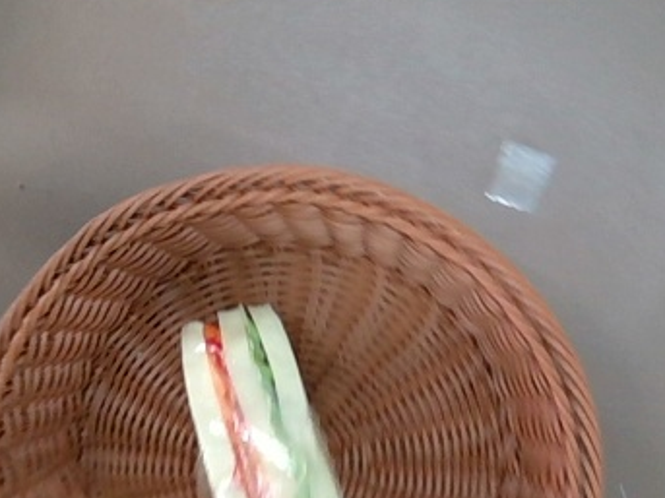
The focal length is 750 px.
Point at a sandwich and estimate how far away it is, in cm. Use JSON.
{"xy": [266, 475], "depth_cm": 30.8}
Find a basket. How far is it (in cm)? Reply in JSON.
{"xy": [485, 378], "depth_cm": 38.3}
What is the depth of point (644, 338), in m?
0.387
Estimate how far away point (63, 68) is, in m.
0.376
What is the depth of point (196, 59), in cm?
37.3
